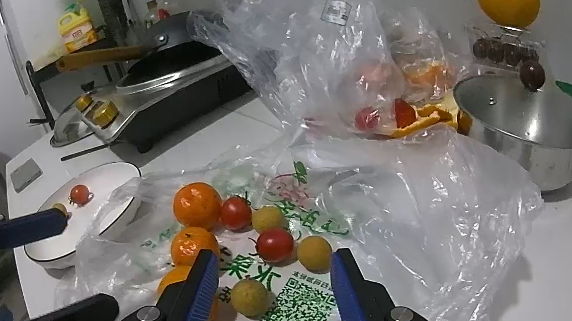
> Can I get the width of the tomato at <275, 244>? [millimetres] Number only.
29
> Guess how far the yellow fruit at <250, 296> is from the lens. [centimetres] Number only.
18.8
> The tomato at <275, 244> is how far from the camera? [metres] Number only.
0.223
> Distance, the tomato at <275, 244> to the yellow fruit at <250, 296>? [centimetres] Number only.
4.7
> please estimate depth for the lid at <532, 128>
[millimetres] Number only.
208
